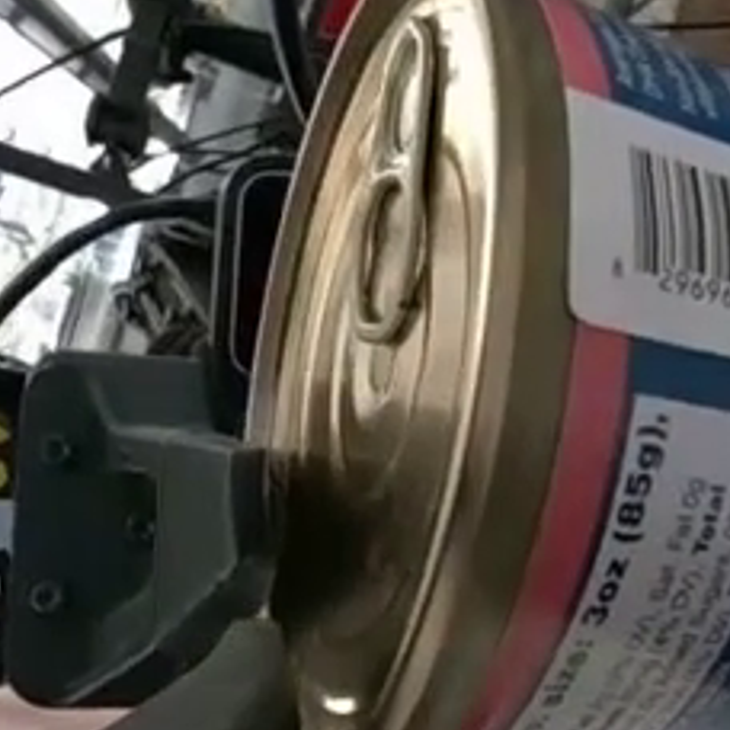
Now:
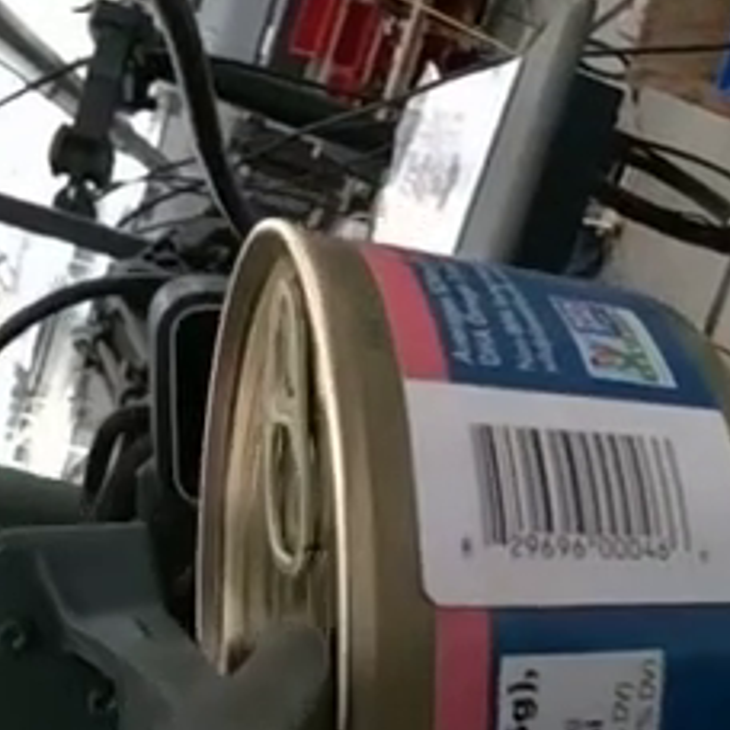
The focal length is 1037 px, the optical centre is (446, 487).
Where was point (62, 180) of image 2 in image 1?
[97, 150]
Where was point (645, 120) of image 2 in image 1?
hidden
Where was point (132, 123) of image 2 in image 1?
[162, 103]
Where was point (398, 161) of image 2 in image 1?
hidden
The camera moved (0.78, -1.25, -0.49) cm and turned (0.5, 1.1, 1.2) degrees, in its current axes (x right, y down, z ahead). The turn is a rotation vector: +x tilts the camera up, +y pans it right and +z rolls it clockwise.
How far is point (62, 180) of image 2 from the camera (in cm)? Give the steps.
In image 1: (97, 150)
Lens distortion: small
Corrected for the turn = (97, 150) rotated by (-0.5, -1.1, -1.2) degrees = (69, 165)
Parallax in y = 165 - 180 = -15 px
Pixels from centre = 165 - 487 = -322 px
Depth = (focal length * move down - pixels from centre * move ahead) / parallax = (1037 * (-1.25) - (-322) * (-0.49)) / (-15) = (-1296.25 - 157.78) / (-15) = -1454.03 / (-15) = 96.9 cm
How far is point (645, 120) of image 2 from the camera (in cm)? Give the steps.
In image 1: hidden, so can't triangulate
Depth by eye ≈ 324.1 cm
